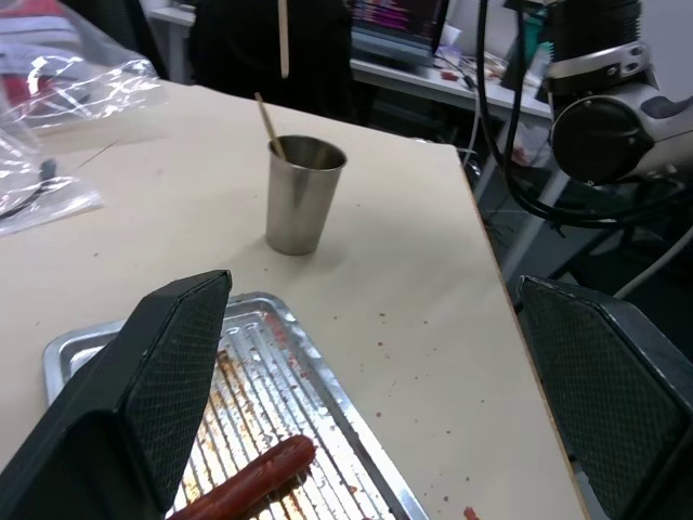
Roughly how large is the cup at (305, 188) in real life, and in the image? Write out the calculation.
Real span ≈ 10.2 cm
Opposite edges: (303, 254), (308, 136)
Apparent span = √((308 − 303)² + (254 − 136)²) = 118 px
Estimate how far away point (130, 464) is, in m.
0.060
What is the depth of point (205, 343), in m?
0.086
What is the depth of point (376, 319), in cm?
31.9
